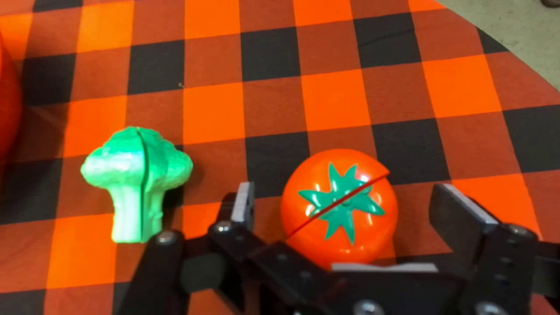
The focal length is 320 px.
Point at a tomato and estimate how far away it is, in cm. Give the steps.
Position in the image: (339, 225)
Edges: (282, 217), (395, 199)
Size in the image = √((395 - 282)² + (217 - 199)²) = 114 px
Real size ≈ 5.4 cm
Depth = focal length × real size / size in the image = 320 × 5.4 / 114 = 15.2 cm
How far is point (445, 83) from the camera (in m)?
0.209
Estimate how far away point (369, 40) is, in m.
0.223
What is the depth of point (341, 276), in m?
0.092
